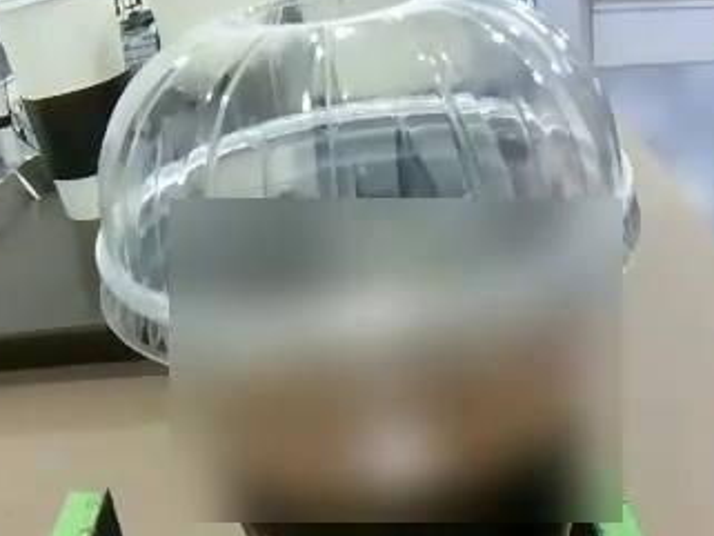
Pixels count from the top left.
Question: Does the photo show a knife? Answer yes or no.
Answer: No

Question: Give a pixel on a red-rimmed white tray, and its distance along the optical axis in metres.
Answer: Not in the image

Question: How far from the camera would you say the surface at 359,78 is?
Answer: ~0.107 m

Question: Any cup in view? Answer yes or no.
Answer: Yes

